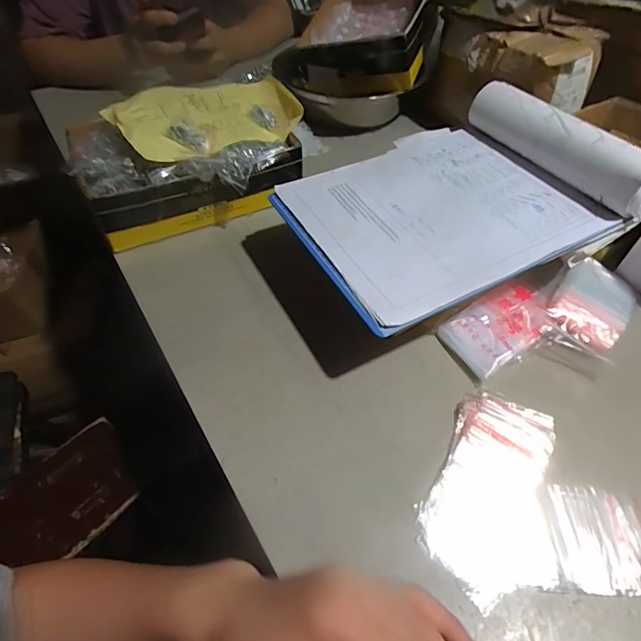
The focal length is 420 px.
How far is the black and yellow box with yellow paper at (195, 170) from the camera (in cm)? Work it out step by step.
Opposite edges: (75, 176), (303, 108)
True size ≈ 30.1 cm
Size in pixels = √((303 − 75)² + (176 − 108)²) = 238 px
Depth = focal length × true size / size in pixels = 420 × 30.1 / 238 = 53.1 cm
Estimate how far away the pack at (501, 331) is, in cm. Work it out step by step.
Opposite edges: (456, 356), (541, 296)
True size ≈ 10.3 cm
Size in pixels = √((541 − 456)² + (356 − 296)²) = 104 px
Depth = focal length × true size / size in pixels = 420 × 10.3 / 104 = 41.6 cm
